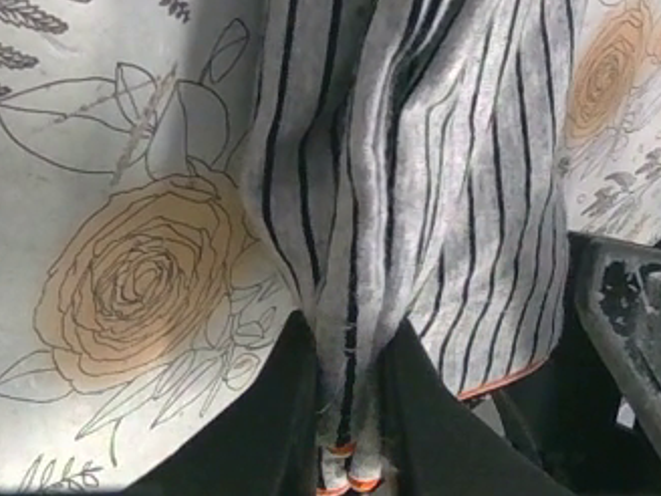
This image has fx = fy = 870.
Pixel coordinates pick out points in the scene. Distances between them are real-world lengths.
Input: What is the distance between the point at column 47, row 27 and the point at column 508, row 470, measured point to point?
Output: 7.4 cm.
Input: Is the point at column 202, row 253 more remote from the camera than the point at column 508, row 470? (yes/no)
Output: Yes.
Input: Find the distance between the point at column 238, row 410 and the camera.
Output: 10.0 cm.
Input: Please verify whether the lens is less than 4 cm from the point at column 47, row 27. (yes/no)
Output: No.
